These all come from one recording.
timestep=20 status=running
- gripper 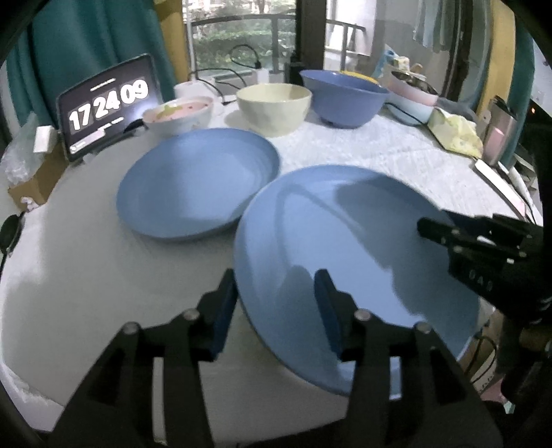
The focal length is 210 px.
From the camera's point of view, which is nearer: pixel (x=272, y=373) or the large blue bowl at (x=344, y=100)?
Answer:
Pixel (x=272, y=373)
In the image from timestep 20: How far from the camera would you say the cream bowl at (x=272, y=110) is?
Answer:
25.9 centimetres
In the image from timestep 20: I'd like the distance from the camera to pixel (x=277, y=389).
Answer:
10.7 centimetres
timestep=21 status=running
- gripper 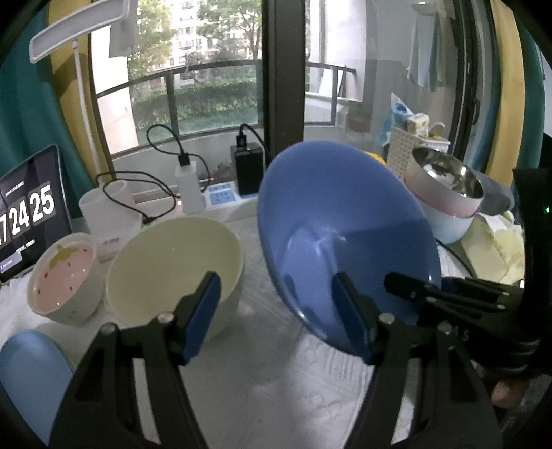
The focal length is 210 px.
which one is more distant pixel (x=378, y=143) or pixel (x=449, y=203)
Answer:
Pixel (x=378, y=143)
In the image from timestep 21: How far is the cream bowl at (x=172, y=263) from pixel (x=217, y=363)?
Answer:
10.7 centimetres
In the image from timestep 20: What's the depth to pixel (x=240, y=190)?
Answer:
22.4 centimetres
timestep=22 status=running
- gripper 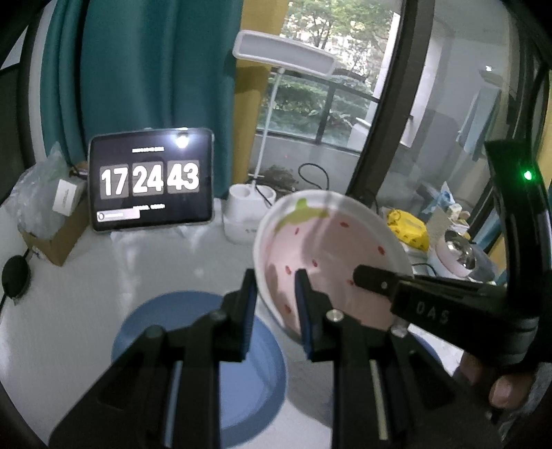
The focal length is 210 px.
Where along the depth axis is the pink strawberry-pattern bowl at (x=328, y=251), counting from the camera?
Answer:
17.6 centimetres
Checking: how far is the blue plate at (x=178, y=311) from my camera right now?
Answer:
22.9 centimetres
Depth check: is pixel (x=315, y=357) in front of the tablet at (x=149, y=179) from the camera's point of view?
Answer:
Yes
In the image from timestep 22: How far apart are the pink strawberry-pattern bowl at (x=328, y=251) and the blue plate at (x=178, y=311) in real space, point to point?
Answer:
19.4 centimetres
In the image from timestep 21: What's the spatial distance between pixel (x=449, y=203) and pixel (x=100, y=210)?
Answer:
43.9 centimetres
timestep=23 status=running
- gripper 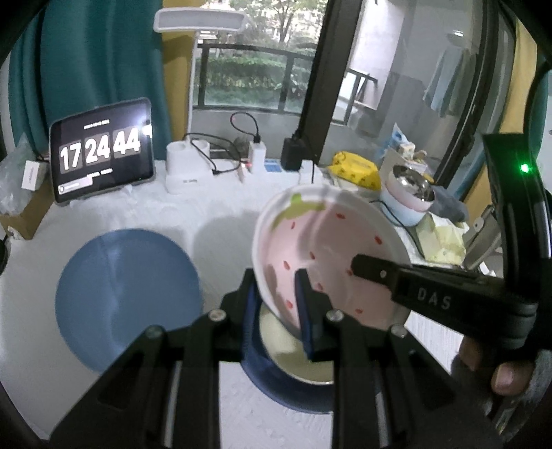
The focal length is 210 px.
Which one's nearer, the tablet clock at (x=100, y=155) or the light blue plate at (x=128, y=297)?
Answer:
The light blue plate
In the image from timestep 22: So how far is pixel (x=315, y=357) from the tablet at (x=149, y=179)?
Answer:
37.1 centimetres
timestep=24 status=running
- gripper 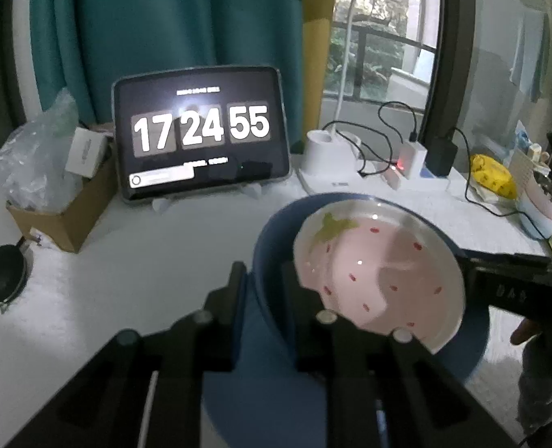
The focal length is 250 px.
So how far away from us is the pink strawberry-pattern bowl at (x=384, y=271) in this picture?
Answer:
18.2 centimetres
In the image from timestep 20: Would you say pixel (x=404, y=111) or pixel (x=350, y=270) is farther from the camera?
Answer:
Pixel (x=404, y=111)
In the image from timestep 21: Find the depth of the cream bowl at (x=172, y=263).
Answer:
19.4 centimetres
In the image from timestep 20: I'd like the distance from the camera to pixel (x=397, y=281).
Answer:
13.8 centimetres
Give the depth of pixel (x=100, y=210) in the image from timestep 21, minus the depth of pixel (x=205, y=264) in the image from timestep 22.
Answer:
-10.4 centimetres
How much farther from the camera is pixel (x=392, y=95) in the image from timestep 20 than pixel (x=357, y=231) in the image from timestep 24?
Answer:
15.2 centimetres
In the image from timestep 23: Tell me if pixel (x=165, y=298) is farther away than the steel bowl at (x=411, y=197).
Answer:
No
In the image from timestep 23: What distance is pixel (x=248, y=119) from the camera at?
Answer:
55.9 centimetres
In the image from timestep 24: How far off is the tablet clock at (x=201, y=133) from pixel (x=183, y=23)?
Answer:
18.2 centimetres
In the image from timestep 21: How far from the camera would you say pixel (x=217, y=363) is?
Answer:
14.0 centimetres
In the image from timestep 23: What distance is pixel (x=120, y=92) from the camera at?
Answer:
29.3 centimetres
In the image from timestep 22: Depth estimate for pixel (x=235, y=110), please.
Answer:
33.2 centimetres
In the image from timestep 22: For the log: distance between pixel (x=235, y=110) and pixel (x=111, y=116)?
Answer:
25.8 centimetres
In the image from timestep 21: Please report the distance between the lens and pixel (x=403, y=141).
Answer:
31.3 centimetres
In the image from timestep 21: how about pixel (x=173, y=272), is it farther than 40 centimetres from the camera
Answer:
No
